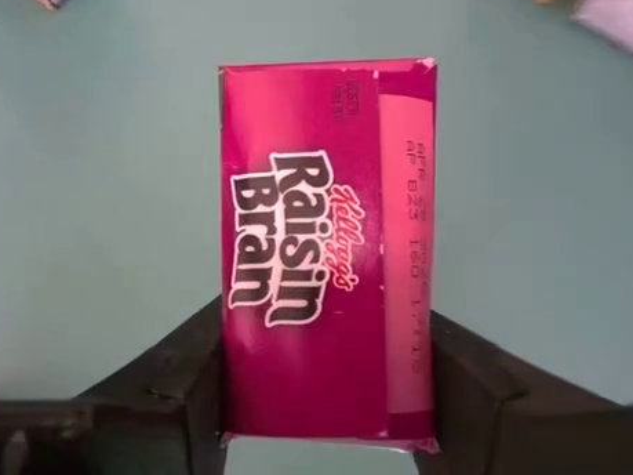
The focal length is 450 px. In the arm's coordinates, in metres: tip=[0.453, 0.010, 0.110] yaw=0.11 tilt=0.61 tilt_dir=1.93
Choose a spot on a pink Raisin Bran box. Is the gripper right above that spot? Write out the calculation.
Pink Raisin Bran box: at (326, 247)
Spot straight below the gripper: (312, 309)
Gap right in the image ~ 0.005 m
Gap up in the image ~ 0.008 m
Image right, in the arm's axes = (cos(yaw), sin(yaw)) = (cos(0.11), sin(0.11)) = (0.994, 0.110)
Image up, in the arm's axes = (-sin(yaw), cos(yaw)) = (-0.110, 0.994)
Move = gap right * image right + gap up * image up = 0.005 * (0.994, 0.110) + 0.008 * (-0.110, 0.994) = (0.004, 0.009) m
New position = tip + move = (0.453, 0.010) + (0.004, 0.009) = (0.457, 0.019) m
Distance to move = sqrt(0.004**2 + 0.009**2) = 0.010 m
Lined up (within 0.02 m)? 0.010 < 0.02, so yes
